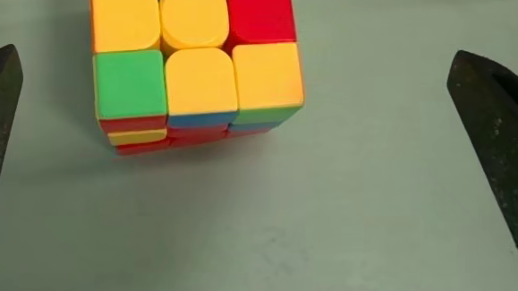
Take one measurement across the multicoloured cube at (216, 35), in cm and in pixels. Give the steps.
Physical span ≈ 5.5 cm
Edge pixels: (92, 42), (295, 31)
Span in pixels = √((295 − 92)² + (42 − 31)²) = 203 px
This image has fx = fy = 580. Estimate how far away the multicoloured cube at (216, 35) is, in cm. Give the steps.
Depth = focal length × physical span ÷ span in pixels = 580 × 5.5 ÷ 203 = 15.7 cm
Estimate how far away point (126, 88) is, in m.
0.151
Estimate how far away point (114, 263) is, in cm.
19.2
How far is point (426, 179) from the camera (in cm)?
20.7
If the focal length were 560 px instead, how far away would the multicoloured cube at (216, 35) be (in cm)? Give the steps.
Depth = focal length × physical span ÷ span in pixels = 560 × 5.5 ÷ 203 = 15.2 cm
